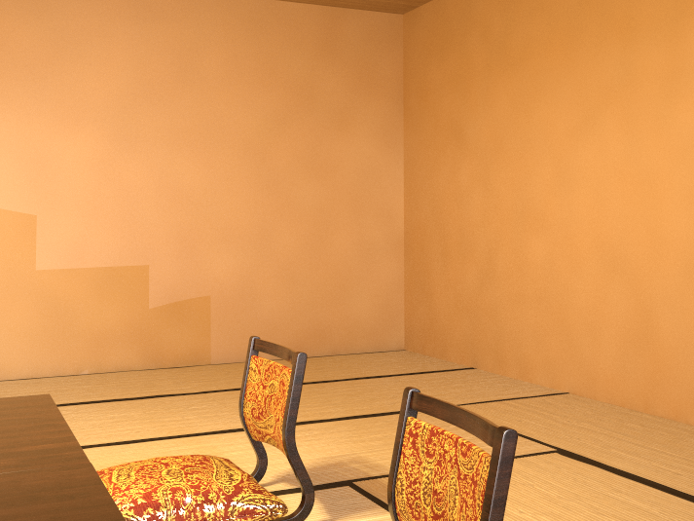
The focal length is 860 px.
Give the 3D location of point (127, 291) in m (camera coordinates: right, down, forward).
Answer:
(-1.44, 0.21, 5.67)

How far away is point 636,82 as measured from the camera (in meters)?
4.25

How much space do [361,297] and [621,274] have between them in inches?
94.2

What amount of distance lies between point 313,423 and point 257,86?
278cm

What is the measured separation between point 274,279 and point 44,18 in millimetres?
2226

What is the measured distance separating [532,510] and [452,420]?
43.5 inches

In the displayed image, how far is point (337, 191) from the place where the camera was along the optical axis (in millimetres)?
6265

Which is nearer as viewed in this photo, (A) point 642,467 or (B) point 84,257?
(A) point 642,467

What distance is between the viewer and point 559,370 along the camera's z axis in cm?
484

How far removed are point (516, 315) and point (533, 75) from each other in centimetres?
142

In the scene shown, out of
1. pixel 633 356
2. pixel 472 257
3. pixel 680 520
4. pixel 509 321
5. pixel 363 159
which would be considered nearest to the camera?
pixel 680 520

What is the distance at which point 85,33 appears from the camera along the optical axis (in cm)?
552

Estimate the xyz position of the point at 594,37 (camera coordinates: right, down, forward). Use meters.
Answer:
(1.29, -1.17, 4.53)

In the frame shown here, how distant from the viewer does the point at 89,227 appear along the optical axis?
5.56 metres

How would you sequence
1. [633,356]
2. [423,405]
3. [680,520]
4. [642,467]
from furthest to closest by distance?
[633,356] → [642,467] → [680,520] → [423,405]

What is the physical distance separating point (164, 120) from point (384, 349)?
2.29 meters

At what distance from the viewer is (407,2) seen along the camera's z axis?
6099mm

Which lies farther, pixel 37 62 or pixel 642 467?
pixel 37 62

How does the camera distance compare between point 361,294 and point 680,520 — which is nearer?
point 680,520

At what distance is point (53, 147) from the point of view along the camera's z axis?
546 cm

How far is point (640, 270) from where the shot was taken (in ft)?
13.9

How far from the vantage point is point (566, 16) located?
4726mm

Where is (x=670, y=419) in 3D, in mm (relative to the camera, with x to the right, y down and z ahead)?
(1546, 759, 4077)
